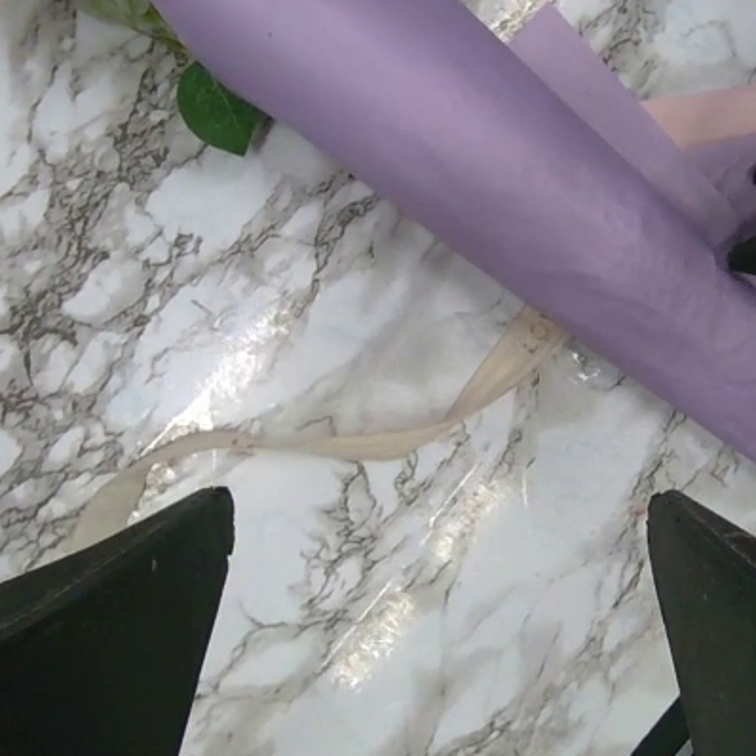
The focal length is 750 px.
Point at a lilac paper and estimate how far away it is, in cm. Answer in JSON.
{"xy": [342, 40], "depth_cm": 26.3}
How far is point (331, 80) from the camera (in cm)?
26.7
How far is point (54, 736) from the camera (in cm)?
8.7
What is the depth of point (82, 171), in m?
0.33
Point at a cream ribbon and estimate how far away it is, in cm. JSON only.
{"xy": [532, 337], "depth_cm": 37.9}
